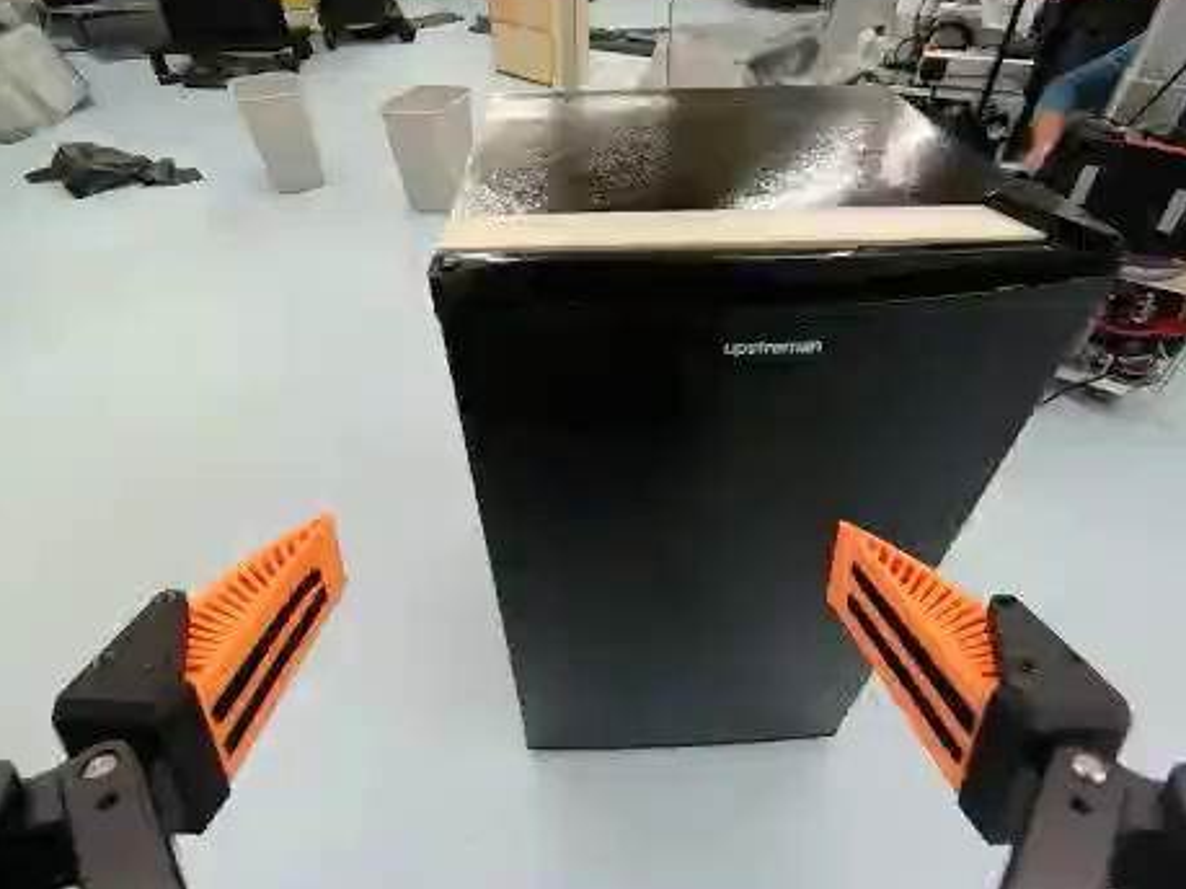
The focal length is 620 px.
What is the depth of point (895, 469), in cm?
53.8
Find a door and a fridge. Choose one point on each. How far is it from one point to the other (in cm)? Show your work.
Door: at (737, 502), depth ≈ 55.9 cm
Fridge: at (711, 148), depth ≈ 57.3 cm
Offset across the image ≈ 32.8 cm
Depth offset = 57.3 - 55.9 = 1.4 cm
Distance = sqrt(offset across the image^2 + depth offset^2) = sqrt(32.8^2 + 1.4^2) = 32.8 cm
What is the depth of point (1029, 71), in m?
2.070
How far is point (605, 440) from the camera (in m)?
0.502
